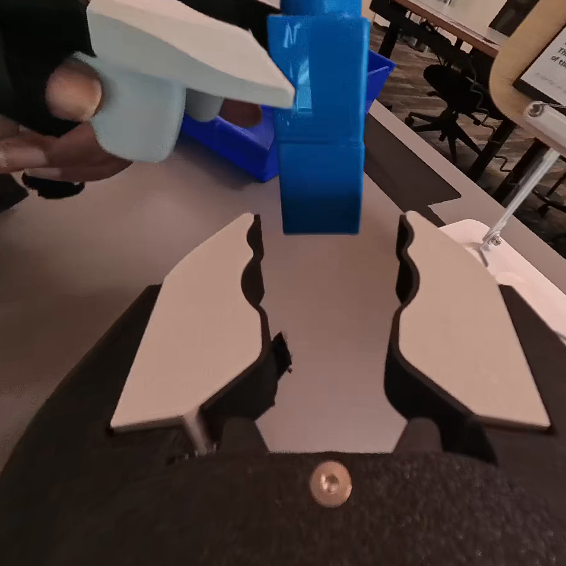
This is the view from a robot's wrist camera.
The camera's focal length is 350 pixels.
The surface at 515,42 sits 27 cm from the camera.
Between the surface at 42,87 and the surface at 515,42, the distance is 36 cm.
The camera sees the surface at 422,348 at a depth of 7 cm.
